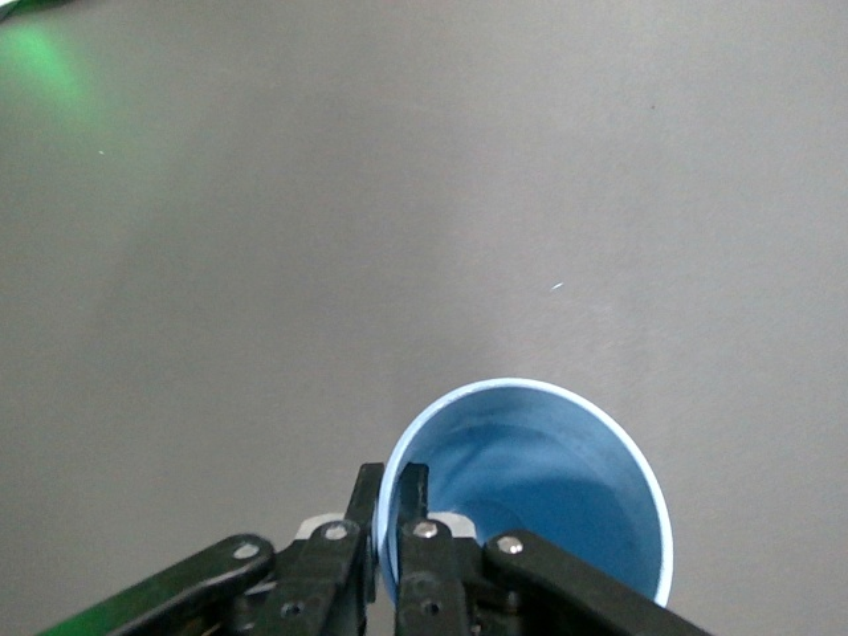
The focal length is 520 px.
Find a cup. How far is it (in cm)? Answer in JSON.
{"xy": [522, 453], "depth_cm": 18.3}
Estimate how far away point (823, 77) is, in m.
0.425
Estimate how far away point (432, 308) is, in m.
0.328
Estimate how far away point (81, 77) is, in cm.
41.9
